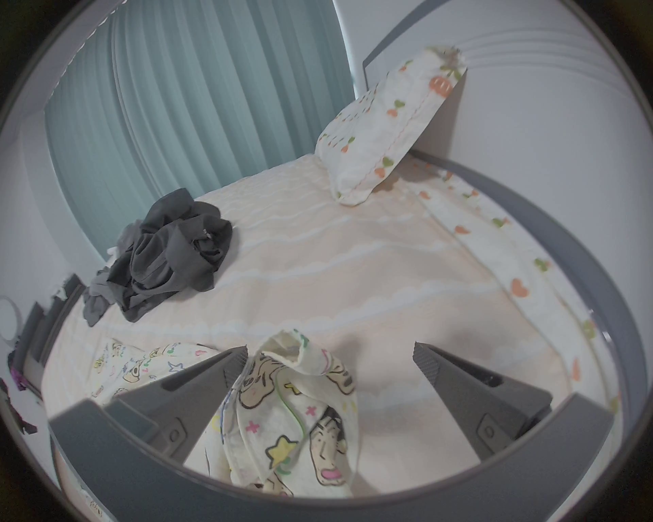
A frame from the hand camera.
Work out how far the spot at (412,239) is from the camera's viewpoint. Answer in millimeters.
221 millimeters
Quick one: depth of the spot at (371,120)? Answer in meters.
0.302 meters
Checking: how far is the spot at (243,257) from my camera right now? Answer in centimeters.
26.0 centimeters
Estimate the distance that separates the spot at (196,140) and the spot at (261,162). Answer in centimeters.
52.7 centimeters
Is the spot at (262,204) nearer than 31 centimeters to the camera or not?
no
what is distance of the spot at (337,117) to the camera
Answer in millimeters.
640 millimeters
